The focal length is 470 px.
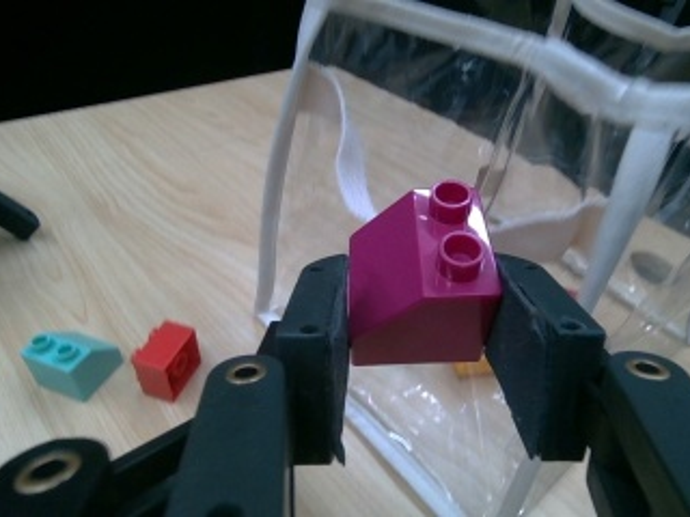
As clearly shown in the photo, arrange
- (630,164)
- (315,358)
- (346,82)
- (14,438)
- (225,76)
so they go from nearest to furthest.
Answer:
(315,358) < (630,164) < (346,82) < (14,438) < (225,76)

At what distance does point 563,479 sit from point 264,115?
48.8cm

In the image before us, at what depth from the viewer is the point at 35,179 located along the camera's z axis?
0.433 m

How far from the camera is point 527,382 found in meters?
0.076

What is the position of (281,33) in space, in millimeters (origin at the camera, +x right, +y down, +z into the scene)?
(-199, -717, 1505)

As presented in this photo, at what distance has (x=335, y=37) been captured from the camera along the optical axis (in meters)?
0.206

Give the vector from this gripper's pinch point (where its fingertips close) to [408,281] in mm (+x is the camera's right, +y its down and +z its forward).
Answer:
(-6, -2, -25)

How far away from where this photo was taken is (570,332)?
0.067m

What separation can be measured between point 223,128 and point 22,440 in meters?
0.374

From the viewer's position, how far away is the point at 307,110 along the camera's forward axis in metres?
0.229

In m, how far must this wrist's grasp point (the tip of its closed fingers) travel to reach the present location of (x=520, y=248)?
0.063

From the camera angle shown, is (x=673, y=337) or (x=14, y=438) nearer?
(x=14, y=438)

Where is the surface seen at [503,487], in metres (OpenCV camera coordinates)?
(0.085, 0.122, 0.243)

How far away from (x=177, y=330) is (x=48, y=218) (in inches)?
7.87

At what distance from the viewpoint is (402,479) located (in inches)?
9.61

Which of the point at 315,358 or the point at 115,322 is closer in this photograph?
the point at 315,358

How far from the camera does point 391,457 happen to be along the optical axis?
0.248 m

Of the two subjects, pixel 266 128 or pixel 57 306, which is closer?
pixel 57 306

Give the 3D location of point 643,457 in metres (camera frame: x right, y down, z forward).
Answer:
(0.036, 0.024, 0.053)

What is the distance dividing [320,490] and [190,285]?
0.174 meters

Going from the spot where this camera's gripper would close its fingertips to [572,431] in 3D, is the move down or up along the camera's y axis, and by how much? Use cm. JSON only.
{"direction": "down", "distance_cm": 2.2}

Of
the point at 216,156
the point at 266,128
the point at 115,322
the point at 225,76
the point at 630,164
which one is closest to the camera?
the point at 630,164

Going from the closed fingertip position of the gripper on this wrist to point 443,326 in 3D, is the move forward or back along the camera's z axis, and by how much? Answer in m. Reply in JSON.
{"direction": "back", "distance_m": 0.022}

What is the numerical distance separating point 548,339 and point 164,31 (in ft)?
4.739

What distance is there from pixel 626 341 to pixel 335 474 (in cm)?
23.3

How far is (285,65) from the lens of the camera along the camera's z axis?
1.582 m

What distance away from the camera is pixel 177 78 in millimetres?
1367
